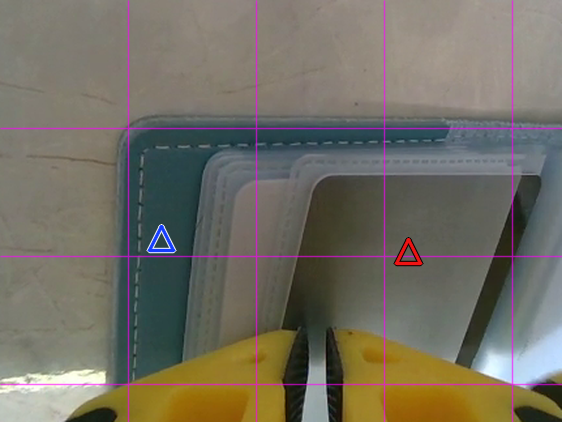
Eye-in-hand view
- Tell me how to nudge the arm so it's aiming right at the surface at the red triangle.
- right 1.8cm; up 1.3cm
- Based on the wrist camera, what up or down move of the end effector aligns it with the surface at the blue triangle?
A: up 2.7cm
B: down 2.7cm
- A
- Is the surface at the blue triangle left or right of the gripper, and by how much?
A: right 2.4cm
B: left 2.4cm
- B
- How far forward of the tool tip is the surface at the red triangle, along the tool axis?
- 1.3cm
